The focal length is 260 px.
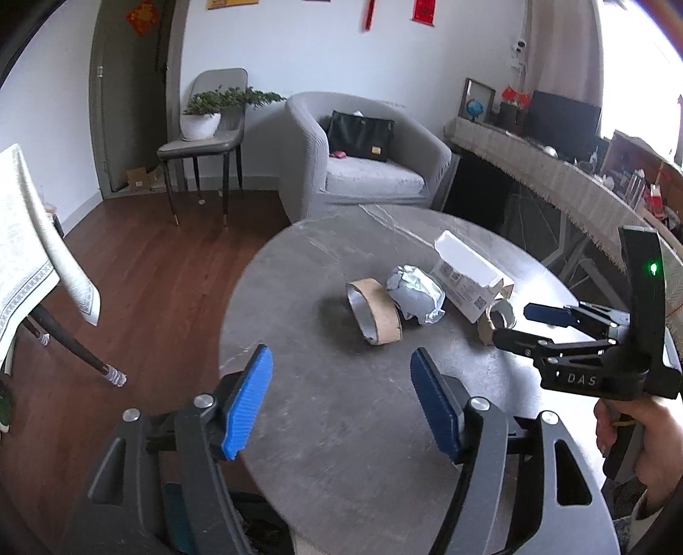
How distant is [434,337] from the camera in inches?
8.49

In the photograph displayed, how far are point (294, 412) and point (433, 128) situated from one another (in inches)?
68.81

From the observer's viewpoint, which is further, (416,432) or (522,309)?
(522,309)

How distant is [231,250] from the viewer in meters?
1.089

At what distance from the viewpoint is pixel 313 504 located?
0.109 m

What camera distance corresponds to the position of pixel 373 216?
14.45 inches

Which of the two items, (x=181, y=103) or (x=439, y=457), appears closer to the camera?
(x=439, y=457)

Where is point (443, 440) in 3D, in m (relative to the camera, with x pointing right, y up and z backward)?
(0.035, -0.052, -0.071)

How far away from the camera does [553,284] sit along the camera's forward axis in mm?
317

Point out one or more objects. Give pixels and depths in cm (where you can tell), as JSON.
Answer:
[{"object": "cardboard tape ring", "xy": [375, 311]}, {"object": "crumpled white paper ball", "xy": [416, 293], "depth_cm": 19.0}, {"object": "round grey table", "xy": [350, 431], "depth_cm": 14.8}, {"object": "grey armchair", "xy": [363, 167], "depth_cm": 105.0}, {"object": "dark trash bin", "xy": [256, 530]}, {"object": "open white carton", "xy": [468, 273], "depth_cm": 20.5}]

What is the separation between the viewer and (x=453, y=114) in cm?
131.1

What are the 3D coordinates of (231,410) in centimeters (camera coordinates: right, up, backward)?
(-3.5, -4.1, -7.3)

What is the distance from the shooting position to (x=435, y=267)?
26.9cm

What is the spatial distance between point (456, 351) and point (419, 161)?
3.689 ft

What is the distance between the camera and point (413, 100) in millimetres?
1263

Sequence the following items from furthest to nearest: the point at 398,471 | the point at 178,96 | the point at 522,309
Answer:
the point at 178,96, the point at 522,309, the point at 398,471

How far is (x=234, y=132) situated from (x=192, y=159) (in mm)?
472

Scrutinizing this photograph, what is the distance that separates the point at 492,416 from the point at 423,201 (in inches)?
48.51
